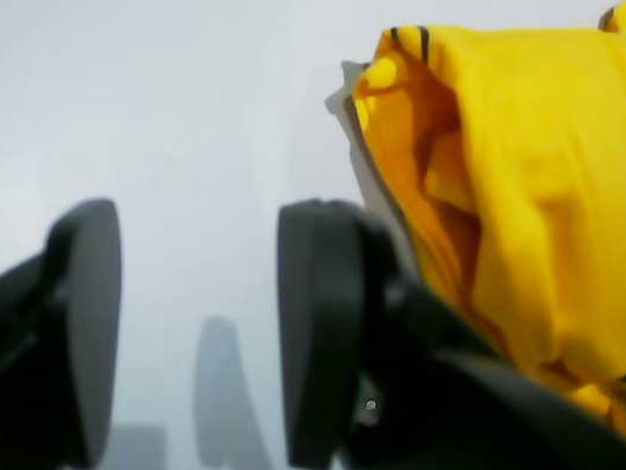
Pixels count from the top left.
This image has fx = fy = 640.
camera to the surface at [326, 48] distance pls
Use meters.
The depth is 0.252 meters.

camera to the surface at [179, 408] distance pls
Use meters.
The depth is 0.190 meters.

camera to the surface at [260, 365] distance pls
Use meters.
The depth is 0.210 meters.

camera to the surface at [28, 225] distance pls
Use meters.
The depth is 0.173 meters.

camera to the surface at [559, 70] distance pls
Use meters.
The depth is 0.248 meters.

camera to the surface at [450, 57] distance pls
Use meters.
The depth is 0.228 meters.

